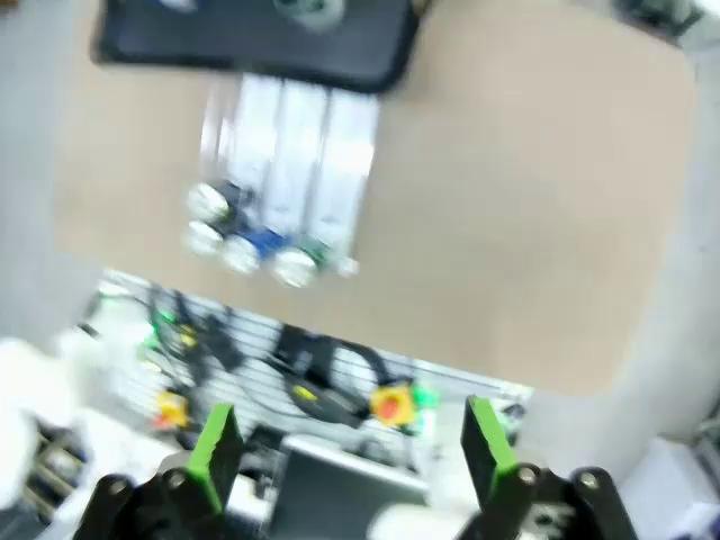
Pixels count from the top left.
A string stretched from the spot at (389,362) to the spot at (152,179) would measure 58.1 centimeters.
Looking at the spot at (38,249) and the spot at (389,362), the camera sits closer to the spot at (389,362).
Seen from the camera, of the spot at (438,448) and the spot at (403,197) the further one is the spot at (438,448).
